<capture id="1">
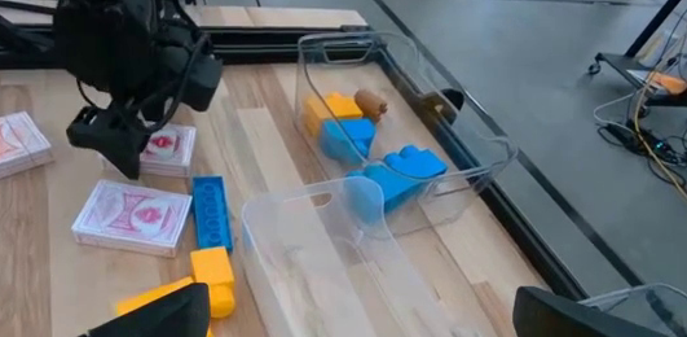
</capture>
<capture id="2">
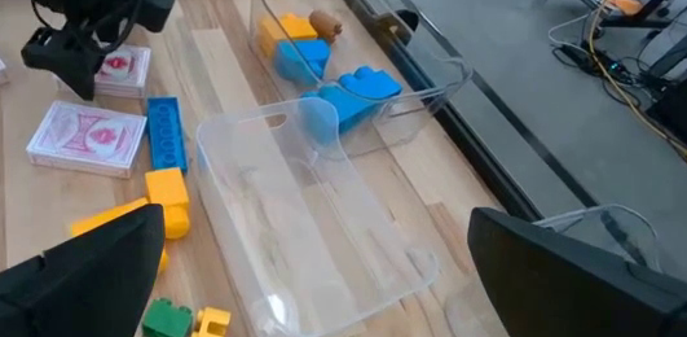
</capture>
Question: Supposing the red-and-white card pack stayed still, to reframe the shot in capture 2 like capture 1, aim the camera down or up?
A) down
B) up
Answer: B) up

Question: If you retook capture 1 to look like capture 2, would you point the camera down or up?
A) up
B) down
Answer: B) down

